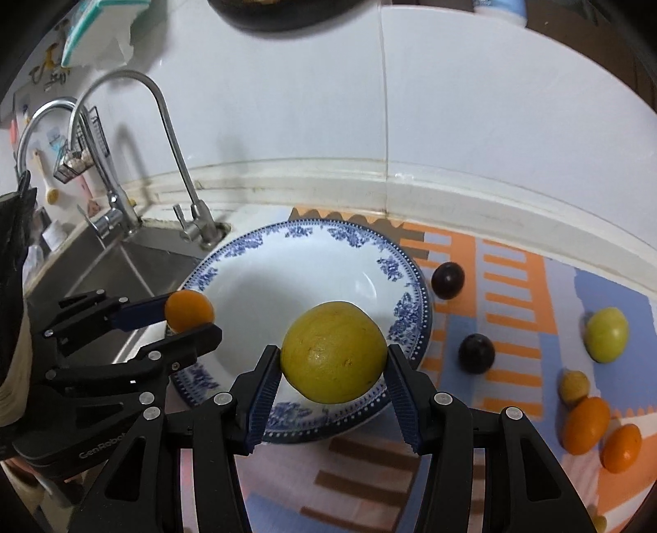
### Could you tell me whether the yellow-green fruit at x=334, y=350 would fit into a gap 6 cm wide?
yes

